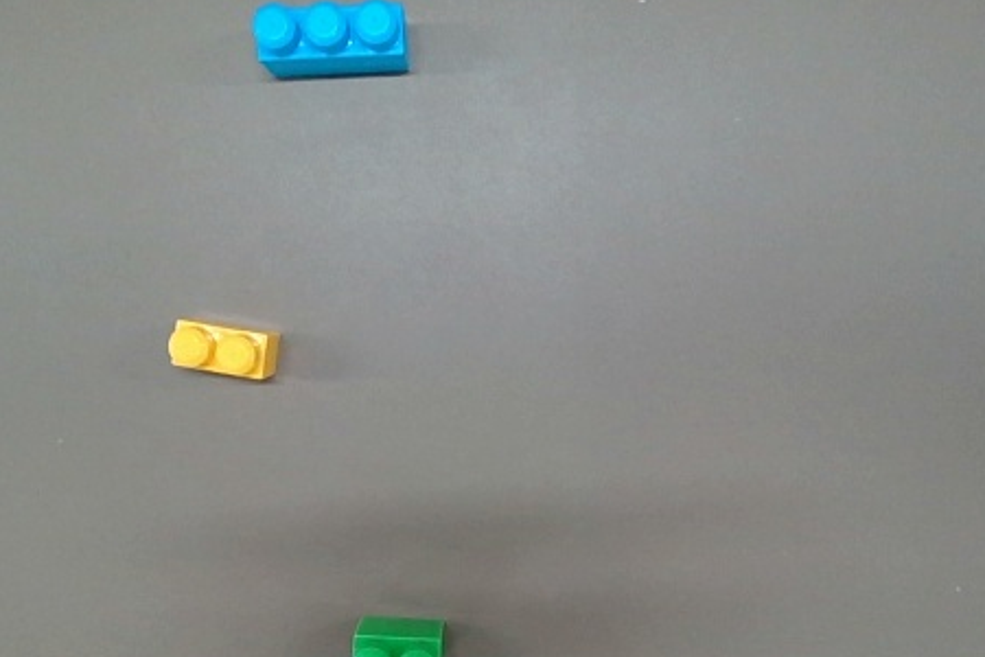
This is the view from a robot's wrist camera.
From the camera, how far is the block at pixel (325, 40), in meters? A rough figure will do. 0.53
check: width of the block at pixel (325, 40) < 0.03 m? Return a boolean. false
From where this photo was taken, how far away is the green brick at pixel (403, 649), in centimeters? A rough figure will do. 60
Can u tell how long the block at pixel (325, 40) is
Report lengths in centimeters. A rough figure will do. 9
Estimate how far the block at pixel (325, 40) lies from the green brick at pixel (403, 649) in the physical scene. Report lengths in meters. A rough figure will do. 0.41
